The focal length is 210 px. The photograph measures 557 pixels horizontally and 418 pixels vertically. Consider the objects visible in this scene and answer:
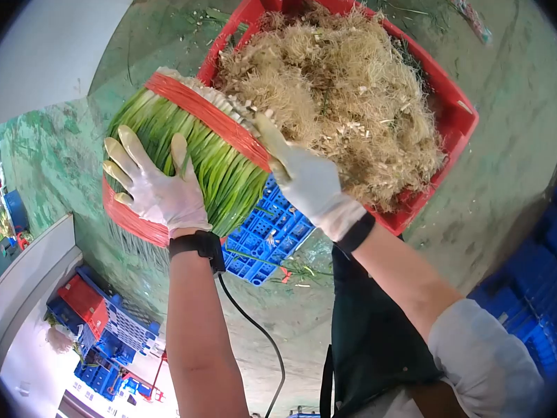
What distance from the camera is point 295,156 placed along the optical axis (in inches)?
11.00

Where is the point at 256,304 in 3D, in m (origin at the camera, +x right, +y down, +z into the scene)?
(-0.129, 0.542, 1.132)

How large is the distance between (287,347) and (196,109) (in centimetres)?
155.3

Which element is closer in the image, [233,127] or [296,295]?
[233,127]

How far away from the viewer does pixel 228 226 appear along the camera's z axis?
377 millimetres

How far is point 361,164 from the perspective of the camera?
0.469 m

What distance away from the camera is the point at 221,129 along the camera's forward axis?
0.905 ft

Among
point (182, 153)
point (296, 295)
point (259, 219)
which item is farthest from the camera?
point (296, 295)

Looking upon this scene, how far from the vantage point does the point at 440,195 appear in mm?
747

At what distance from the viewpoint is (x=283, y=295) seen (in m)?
1.089

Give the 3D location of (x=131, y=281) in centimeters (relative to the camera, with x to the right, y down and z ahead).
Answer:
(-115.0, 56.2, 131.4)

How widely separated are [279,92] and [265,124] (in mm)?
64

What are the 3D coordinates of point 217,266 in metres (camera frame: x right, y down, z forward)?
(-0.091, 0.085, 0.304)

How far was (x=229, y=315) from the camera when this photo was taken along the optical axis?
127.9 centimetres

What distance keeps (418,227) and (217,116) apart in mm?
925

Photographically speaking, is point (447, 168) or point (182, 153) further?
point (447, 168)

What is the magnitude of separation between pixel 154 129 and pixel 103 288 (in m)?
2.080

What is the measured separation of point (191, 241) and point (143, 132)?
16.4cm

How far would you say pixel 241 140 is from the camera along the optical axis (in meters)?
0.293

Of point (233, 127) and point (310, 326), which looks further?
point (310, 326)

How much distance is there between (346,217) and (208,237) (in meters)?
0.189

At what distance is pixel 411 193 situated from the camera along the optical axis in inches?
18.20

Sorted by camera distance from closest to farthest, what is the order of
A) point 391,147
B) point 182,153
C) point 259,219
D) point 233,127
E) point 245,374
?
point 182,153 < point 233,127 < point 391,147 < point 259,219 < point 245,374
